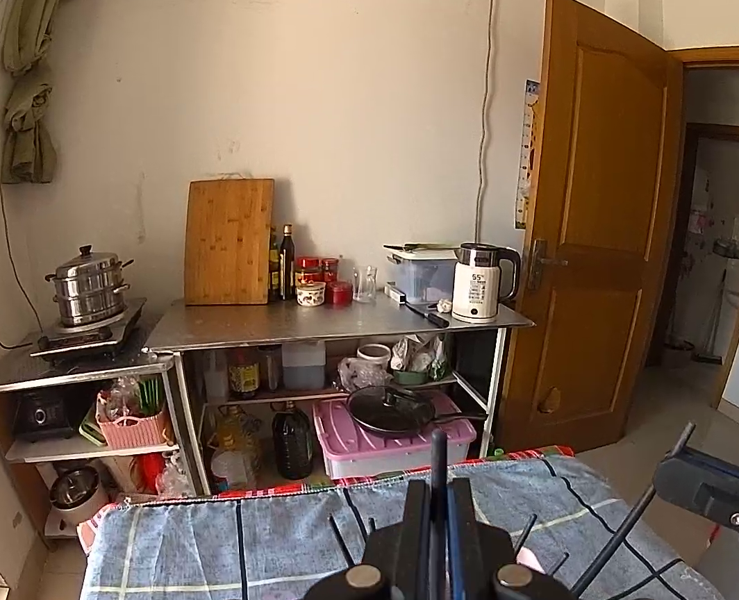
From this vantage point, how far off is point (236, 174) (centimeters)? Roughly 143.1cm.
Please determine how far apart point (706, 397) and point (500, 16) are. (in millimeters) Roughly 2811mm in a straight line.
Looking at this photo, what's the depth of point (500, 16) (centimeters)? Close to 147.1cm.
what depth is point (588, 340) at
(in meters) I'd estimate 1.570m.
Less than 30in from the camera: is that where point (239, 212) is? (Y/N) N
